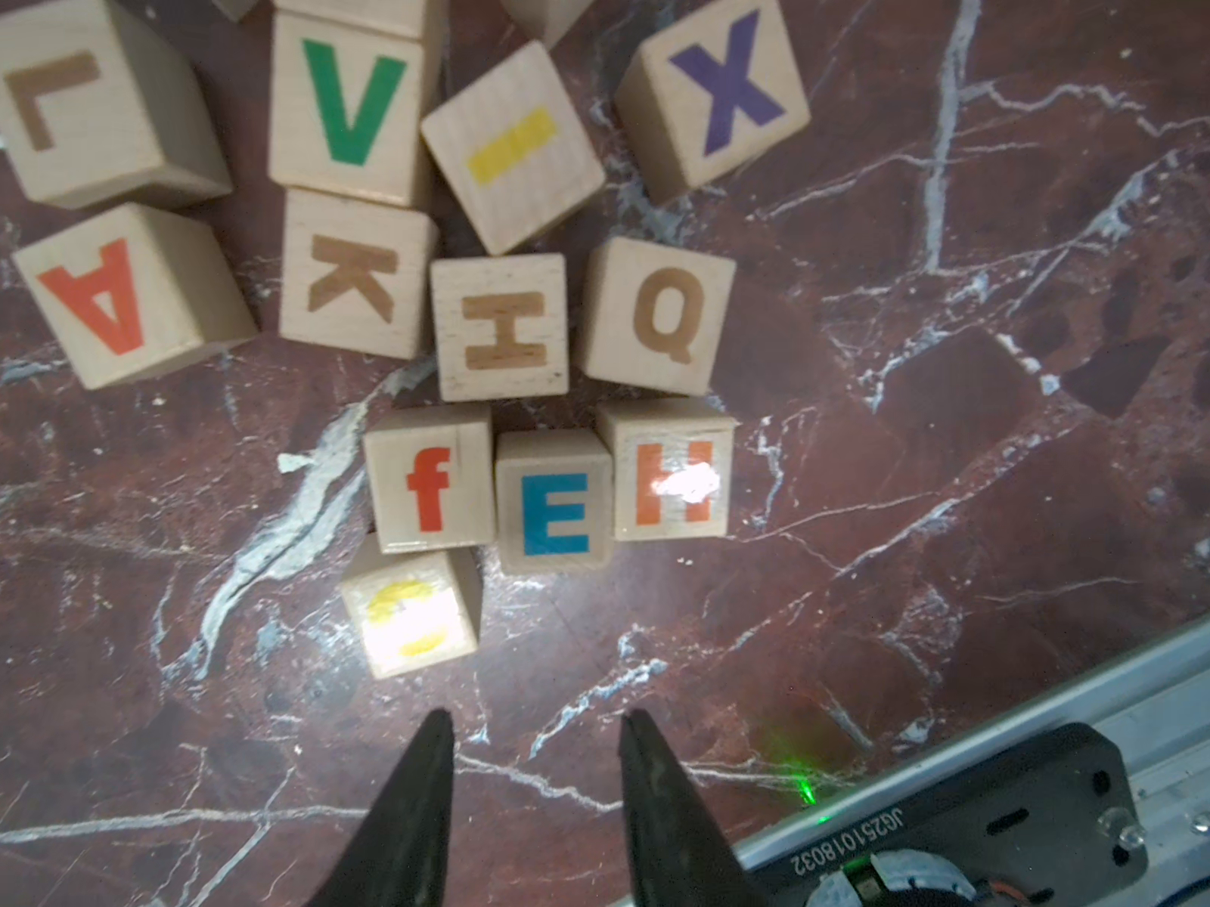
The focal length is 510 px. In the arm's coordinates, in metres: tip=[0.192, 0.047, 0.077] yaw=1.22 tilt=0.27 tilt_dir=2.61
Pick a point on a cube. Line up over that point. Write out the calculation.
Cube: at (86, 86)
Going straight down, the gripper lands at: (529, 567)
Offset right in the image ≈ -0.089 m
Offset up in the image ≈ 0.113 m
Image right, in the arm's axes = (cos(yaw), sin(yaw)) = (cos(1.22), sin(1.22)) = (0.344, 0.939)
Image up, in the arm's axes = (-sin(yaw), cos(yaw)) = (-0.939, 0.344)
Move = offset right × image right + offset up × image up = -0.089 × (0.344, 0.939) + 0.113 × (-0.939, 0.344) = (-0.137, -0.045) m
Target = tip + move = (0.192, 0.047) + (-0.137, -0.045) = (0.055, 0.002) m
Length of the move = √((-0.137)² + (-0.045)²) = 0.144 m
Already lined up (within 0.02 m)? 0.144 ≥ 0.02, so no
